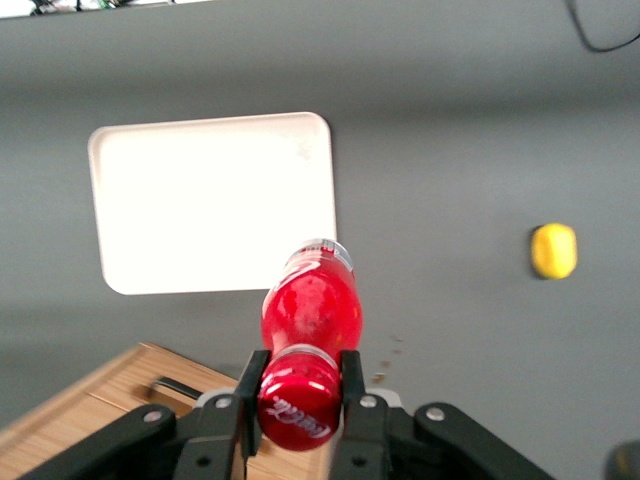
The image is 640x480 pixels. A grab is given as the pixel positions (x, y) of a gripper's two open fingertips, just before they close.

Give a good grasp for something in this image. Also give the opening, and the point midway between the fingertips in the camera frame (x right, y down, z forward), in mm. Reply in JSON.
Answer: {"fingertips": [[525, 252], [575, 247]], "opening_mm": 72, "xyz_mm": [336, 14, 568]}

